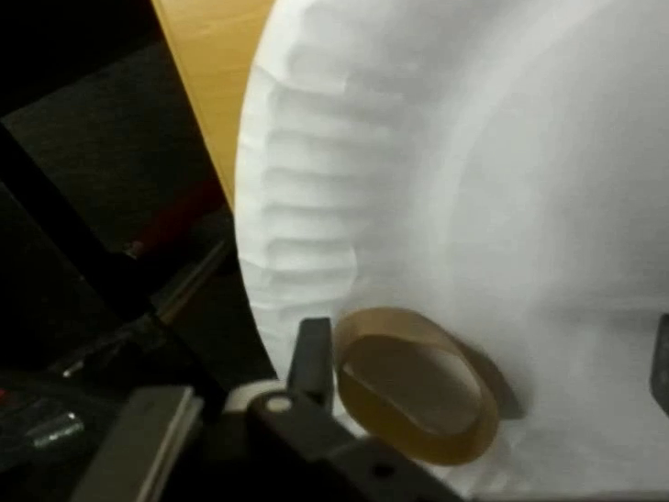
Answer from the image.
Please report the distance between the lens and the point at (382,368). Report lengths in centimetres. About 17.6 cm.
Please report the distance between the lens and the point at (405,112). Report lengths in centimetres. About 14.8 cm.
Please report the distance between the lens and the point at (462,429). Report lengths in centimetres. About 18.2 cm.
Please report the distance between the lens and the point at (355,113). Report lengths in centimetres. About 14.8 cm.
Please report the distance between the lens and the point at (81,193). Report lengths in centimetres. About 111.3 cm.
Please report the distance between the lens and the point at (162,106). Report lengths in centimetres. About 100.0 cm.
